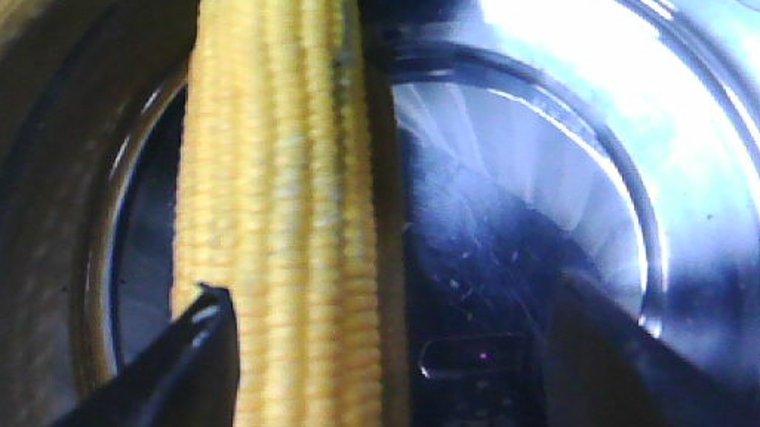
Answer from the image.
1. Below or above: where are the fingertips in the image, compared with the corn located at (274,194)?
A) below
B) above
A)
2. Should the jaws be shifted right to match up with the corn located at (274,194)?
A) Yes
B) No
B)
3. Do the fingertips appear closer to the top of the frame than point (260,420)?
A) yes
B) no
A)
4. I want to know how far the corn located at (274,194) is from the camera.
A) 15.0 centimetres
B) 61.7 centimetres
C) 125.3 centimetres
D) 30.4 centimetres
A)
